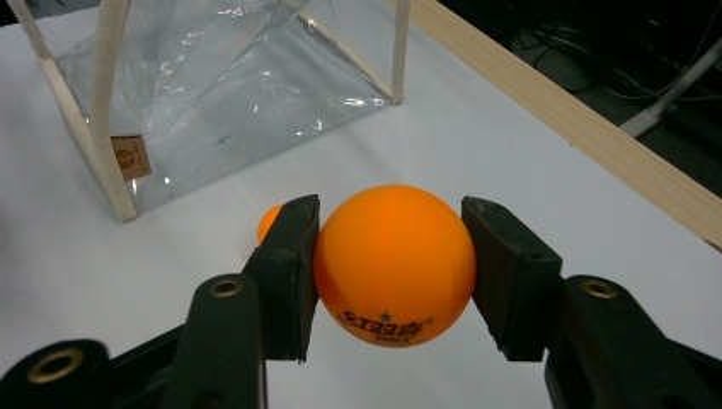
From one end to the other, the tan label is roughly 3 centimetres.
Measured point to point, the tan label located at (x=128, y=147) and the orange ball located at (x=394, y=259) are 22 centimetres apart.
